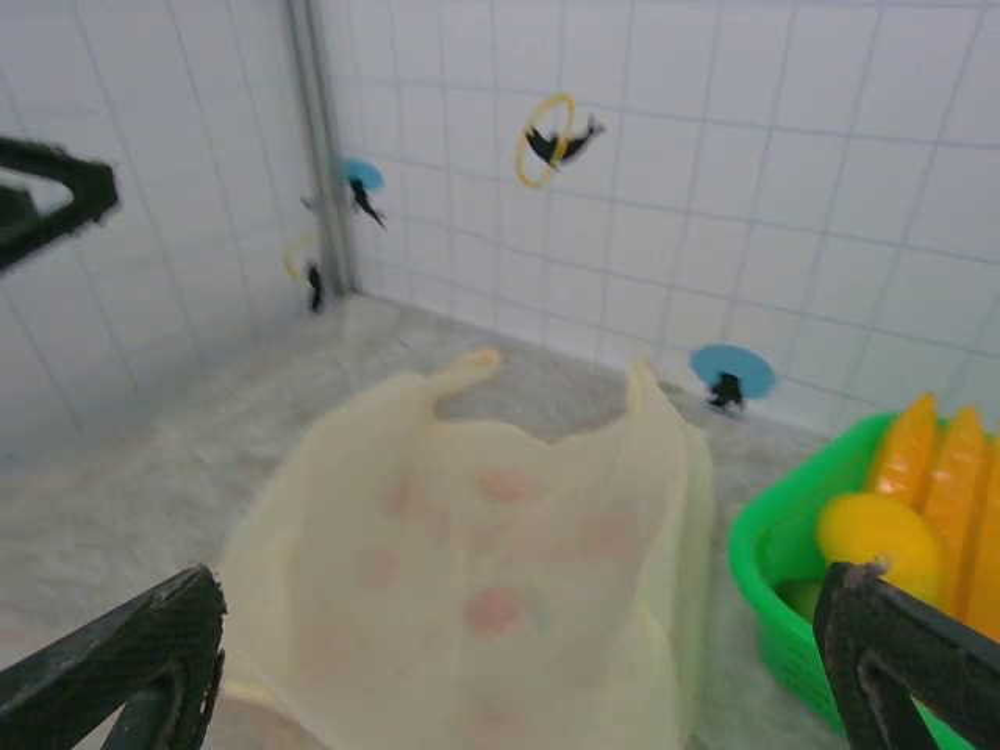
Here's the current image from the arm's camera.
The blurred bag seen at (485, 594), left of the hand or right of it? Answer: left
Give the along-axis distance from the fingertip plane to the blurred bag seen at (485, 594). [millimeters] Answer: 266
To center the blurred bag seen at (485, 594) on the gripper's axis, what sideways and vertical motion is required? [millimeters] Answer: left by 21; down by 271
